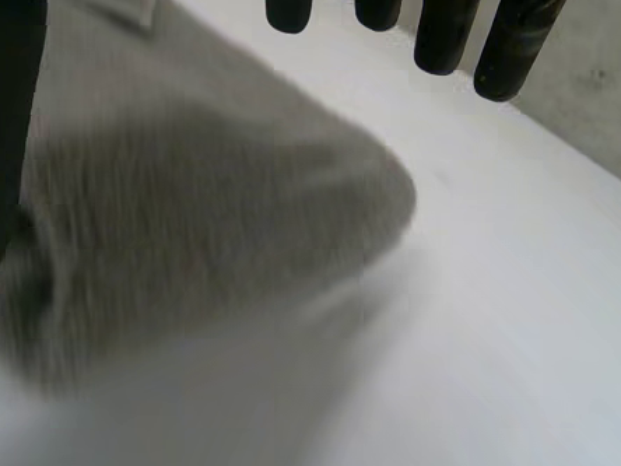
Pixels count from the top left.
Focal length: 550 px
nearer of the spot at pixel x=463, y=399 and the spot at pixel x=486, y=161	The spot at pixel x=463, y=399.
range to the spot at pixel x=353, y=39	53.6cm.
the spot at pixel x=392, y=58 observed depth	55.1cm.
